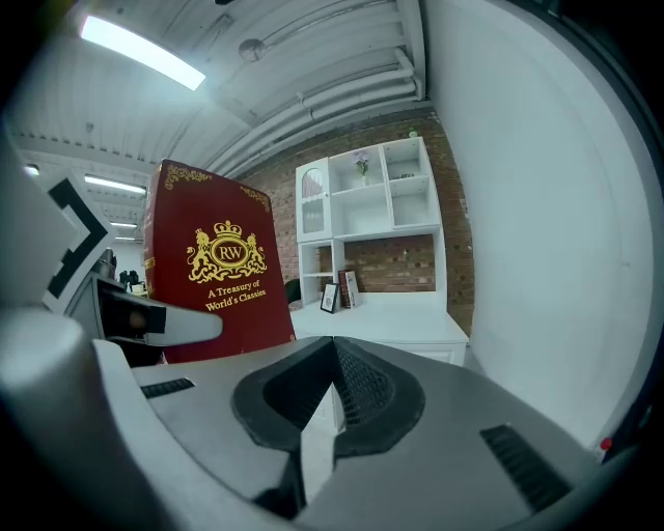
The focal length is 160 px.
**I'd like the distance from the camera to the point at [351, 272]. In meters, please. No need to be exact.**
Roughly 1.19 m

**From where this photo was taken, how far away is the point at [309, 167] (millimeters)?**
Roughly 1160 mm

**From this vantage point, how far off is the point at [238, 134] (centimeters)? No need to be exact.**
Roughly 142 cm

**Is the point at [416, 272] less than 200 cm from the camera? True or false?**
True

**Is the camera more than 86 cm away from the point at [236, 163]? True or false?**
True

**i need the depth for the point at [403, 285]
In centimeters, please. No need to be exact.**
Roughly 119 cm

